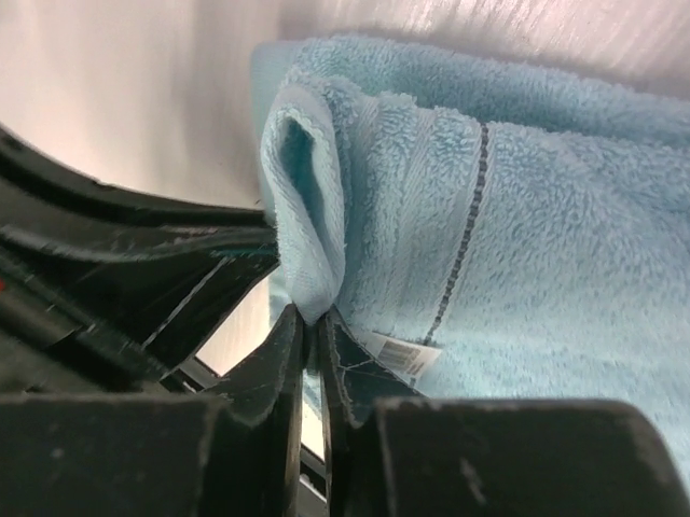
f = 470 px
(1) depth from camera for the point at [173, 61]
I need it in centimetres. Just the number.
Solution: 20.5
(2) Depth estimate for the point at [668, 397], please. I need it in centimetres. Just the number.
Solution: 14.6
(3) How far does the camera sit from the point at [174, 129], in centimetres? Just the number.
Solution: 22.7
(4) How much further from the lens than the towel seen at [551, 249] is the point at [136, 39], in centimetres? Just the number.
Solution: 7.7
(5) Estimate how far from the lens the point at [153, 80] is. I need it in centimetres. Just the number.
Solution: 21.7
